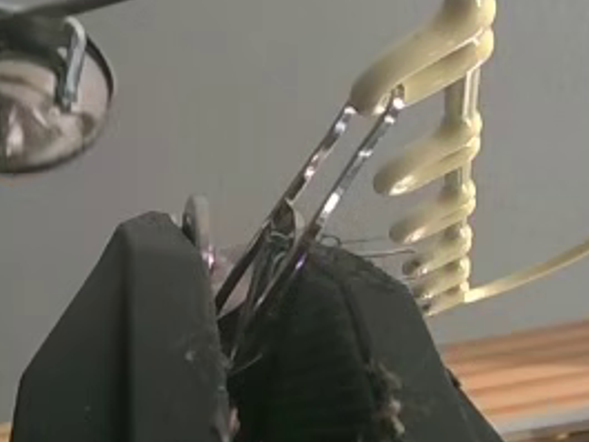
<question>Would you say the metal clip near (281, 265) or point (70, 438) is farther from the camera?</question>
<answer>The metal clip near (281, 265)</answer>
<question>Tell me the distance from the viewpoint to point (418, 336).</question>
<answer>3.1 in</answer>
<question>For this image, determine the depth of point (272, 285).</question>
<answer>3.4 in</answer>
<question>Estimate the distance between the camera and point (225, 420).</question>
<answer>2.6 in</answer>
